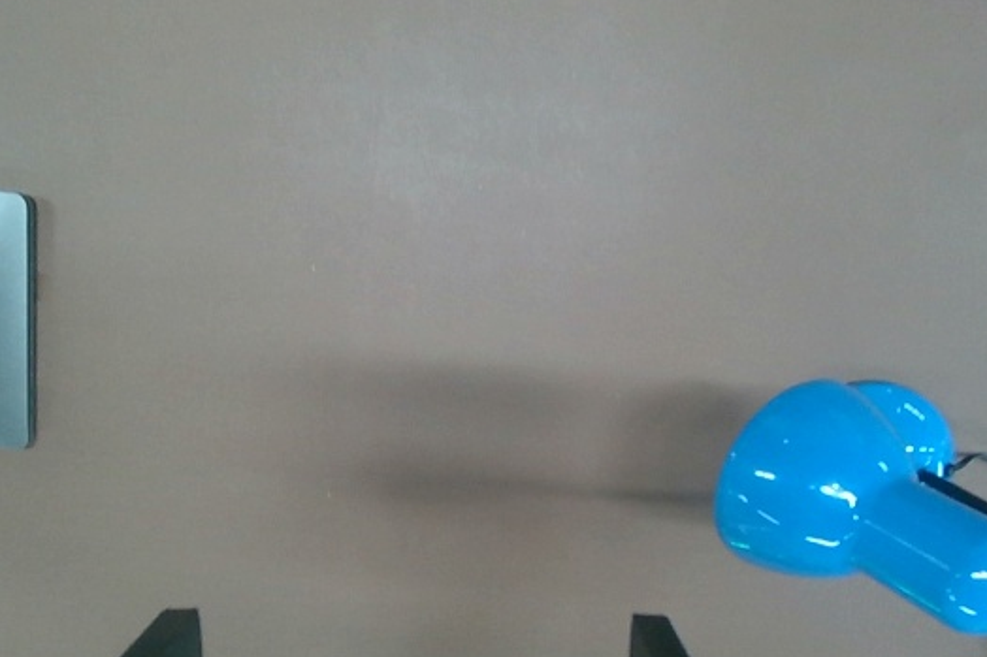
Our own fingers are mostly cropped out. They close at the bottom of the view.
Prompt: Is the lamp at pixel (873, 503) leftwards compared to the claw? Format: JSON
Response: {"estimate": false}

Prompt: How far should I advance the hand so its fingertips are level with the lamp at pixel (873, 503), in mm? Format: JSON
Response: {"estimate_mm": 190}

